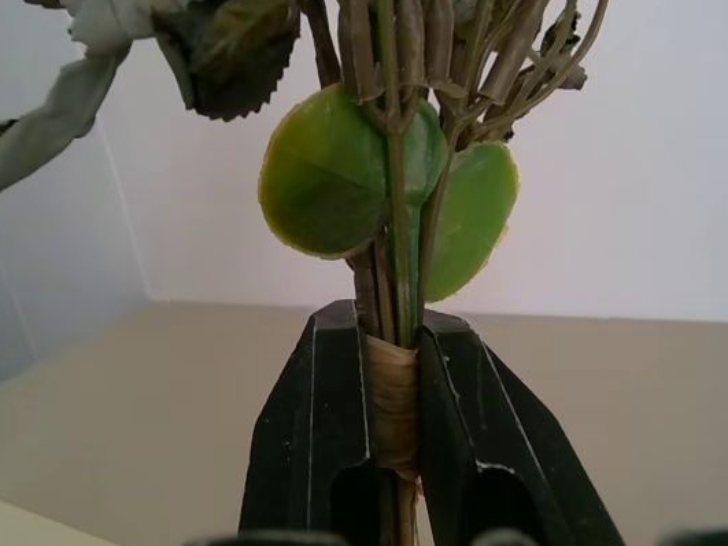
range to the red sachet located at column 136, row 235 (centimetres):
Not found
lens-to-spot at pixel column 318, row 137 distance (centimetres):
7.9
pixel of the stems:
column 390, row 414
